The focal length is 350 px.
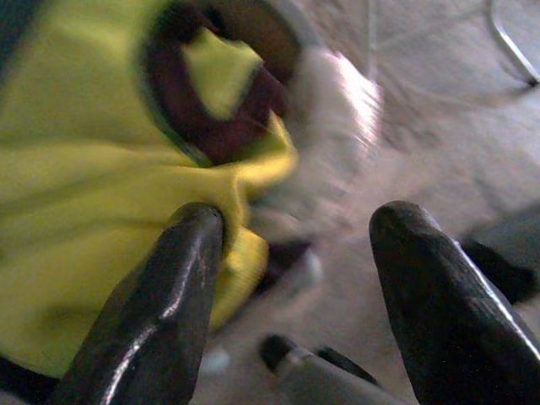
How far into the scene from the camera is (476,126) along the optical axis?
89.4 centimetres

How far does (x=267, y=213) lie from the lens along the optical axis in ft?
0.496

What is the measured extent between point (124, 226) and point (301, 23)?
0.186 meters

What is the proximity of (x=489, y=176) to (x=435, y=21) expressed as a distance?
51.8 centimetres

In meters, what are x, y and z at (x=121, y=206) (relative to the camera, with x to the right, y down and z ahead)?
(-0.051, 0.001, 0.113)

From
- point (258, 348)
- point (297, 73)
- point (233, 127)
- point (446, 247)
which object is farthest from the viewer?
point (258, 348)

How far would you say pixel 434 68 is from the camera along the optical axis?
0.960m

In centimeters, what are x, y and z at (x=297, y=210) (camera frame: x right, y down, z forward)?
(1.1, 0.4, 15.4)

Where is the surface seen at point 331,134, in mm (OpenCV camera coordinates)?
(30, -35, 175)

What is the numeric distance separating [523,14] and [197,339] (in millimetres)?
1357

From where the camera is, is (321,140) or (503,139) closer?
(321,140)

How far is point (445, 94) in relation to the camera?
93.0 cm

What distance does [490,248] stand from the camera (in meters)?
0.404

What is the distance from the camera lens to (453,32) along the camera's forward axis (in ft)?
3.289

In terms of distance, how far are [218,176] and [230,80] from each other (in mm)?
80

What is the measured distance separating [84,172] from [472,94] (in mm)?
1055

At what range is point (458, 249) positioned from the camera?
0.072m

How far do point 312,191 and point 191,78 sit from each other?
79 millimetres

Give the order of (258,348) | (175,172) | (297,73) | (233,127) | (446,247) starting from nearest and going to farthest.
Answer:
(446,247) < (175,172) < (233,127) < (297,73) < (258,348)

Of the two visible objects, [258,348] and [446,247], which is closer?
[446,247]

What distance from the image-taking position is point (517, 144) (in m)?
0.876

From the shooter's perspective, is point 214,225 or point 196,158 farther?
point 196,158

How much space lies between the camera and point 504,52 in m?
0.948
